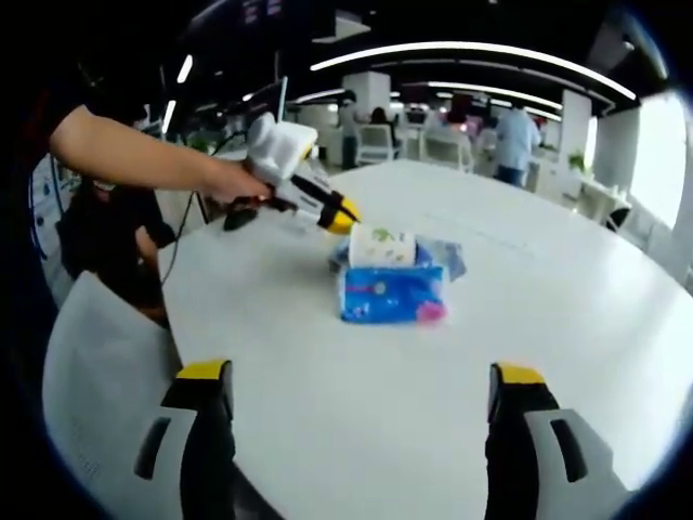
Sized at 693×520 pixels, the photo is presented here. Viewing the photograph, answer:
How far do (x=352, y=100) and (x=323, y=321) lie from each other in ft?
12.586

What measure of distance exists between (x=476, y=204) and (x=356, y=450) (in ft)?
2.158

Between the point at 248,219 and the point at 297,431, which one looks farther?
the point at 248,219

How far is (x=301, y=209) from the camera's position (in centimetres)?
27.0

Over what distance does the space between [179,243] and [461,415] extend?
0.694 metres

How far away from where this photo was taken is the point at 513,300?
0.945 feet

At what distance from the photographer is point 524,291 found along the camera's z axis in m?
0.300

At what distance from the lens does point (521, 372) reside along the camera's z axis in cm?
7.7

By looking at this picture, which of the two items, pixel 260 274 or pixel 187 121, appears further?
pixel 187 121

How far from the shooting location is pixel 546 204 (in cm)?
64.8

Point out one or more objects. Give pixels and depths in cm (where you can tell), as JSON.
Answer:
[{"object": "white table", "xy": [607, 325]}, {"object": "light blue shirt", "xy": [513, 141], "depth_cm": 178.3}]

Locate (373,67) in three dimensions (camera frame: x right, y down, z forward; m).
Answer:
(0.331, -4.249, 3.645)

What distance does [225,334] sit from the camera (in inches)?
10.26

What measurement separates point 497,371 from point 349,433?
15.3cm

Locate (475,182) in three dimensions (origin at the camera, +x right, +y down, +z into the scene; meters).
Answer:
(0.470, -0.321, 0.790)

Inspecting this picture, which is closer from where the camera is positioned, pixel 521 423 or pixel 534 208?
pixel 521 423

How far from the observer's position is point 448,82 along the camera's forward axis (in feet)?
11.363

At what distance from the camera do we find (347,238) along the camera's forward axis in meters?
0.408
